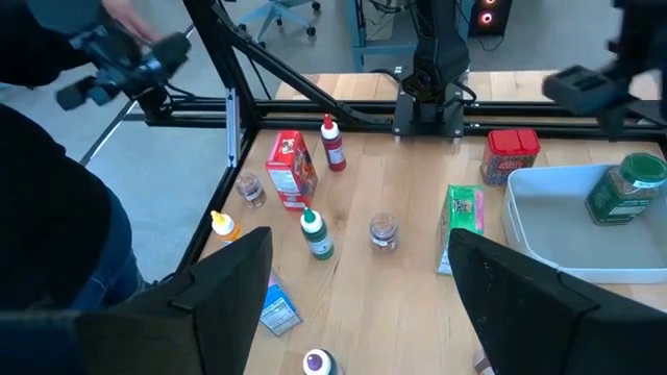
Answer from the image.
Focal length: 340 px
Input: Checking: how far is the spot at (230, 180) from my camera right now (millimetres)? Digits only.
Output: 659
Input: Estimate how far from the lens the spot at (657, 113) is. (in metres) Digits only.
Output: 0.550
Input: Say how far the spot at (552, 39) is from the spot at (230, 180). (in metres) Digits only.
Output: 2.292
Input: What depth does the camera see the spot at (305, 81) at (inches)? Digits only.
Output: 24.3
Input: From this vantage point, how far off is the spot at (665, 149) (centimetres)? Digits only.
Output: 52.5
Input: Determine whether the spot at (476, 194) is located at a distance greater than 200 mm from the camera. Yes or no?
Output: Yes.
